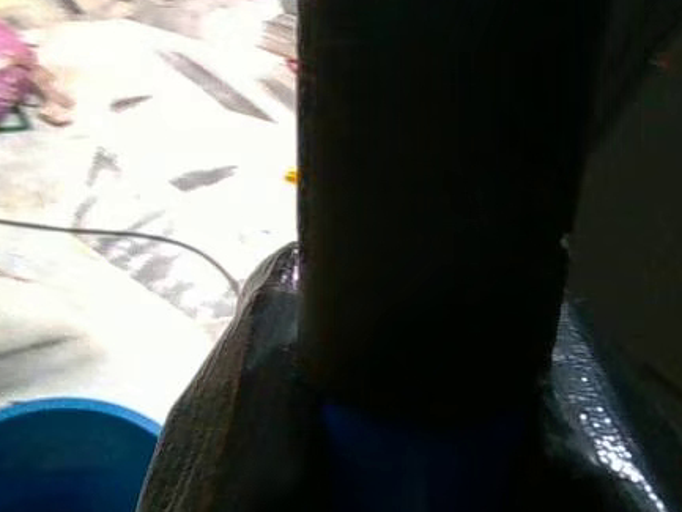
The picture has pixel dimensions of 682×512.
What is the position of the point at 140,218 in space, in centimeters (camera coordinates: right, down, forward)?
(-36.0, -6.8, 115.4)

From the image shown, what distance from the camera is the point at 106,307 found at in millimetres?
1000

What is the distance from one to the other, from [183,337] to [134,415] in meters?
0.377

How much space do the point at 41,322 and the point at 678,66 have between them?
0.884m

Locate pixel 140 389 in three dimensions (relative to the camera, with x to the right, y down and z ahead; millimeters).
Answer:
(-285, 190, 925)

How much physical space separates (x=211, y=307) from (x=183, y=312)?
0.047 m

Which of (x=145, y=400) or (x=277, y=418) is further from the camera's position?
(x=145, y=400)

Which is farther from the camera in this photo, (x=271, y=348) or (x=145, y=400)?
(x=145, y=400)

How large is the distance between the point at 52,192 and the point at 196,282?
0.313 m

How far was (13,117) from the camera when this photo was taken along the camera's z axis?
123.5 cm

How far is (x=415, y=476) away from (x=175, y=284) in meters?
1.048

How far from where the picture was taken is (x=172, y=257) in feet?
3.641

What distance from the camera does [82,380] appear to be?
0.909 m

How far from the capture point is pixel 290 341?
0.067 m

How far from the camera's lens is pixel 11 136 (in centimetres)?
119.9

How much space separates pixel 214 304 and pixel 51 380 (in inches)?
10.72

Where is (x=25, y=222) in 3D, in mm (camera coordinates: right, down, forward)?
(-524, -55, 1066)

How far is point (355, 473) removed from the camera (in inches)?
2.48

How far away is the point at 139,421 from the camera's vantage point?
62.7 centimetres

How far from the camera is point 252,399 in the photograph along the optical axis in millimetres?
61
